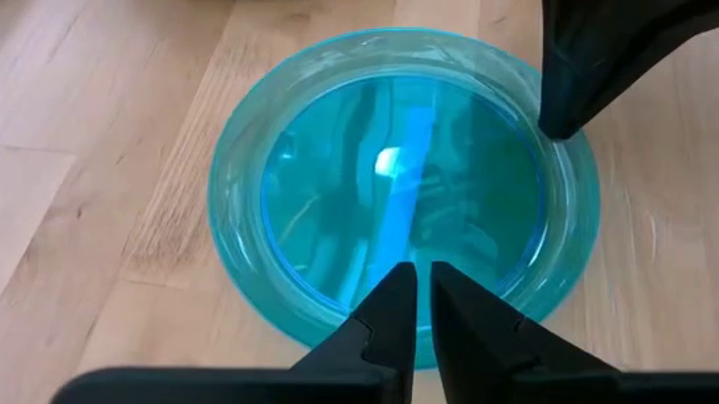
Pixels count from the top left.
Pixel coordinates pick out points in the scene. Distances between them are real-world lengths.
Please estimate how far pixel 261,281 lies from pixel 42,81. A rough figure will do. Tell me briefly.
approx 18 cm

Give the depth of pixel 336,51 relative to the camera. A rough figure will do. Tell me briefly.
Estimated at 22 cm.

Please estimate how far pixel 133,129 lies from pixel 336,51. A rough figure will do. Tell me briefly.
The distance is about 11 cm.

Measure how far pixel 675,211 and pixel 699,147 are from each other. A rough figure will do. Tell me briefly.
Somewhere around 4 cm.

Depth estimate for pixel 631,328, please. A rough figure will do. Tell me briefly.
Somewhere near 15 cm.

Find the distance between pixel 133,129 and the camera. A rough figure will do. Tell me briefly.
Maybe 22 cm.

